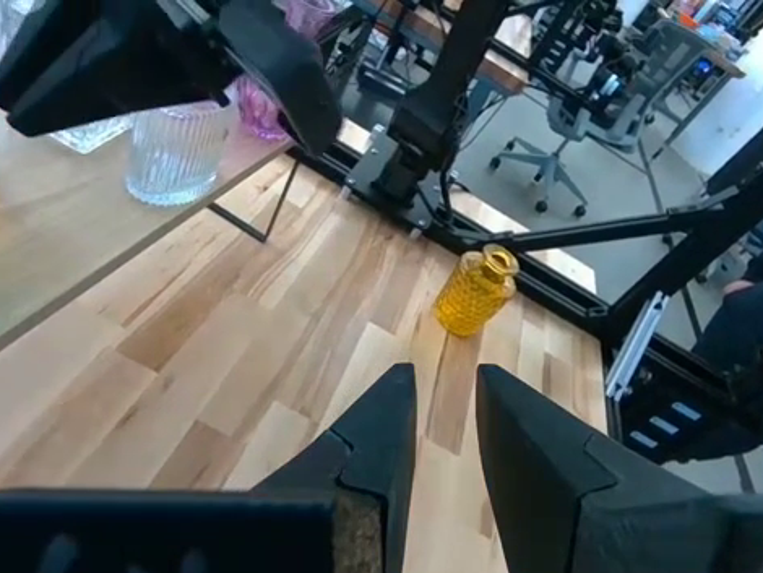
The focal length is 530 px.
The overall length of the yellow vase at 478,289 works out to 11.1 cm.
